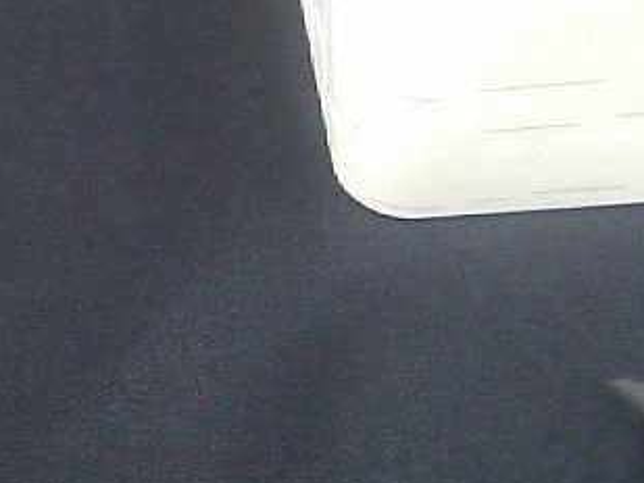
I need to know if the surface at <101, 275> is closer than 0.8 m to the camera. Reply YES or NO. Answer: YES
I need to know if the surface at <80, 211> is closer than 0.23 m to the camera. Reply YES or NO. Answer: NO
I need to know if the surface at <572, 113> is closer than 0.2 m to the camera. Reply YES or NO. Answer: NO
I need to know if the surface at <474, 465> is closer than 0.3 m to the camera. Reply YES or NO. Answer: NO
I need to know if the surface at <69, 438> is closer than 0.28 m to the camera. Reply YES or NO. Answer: NO
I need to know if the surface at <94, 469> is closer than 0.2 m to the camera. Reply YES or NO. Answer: NO
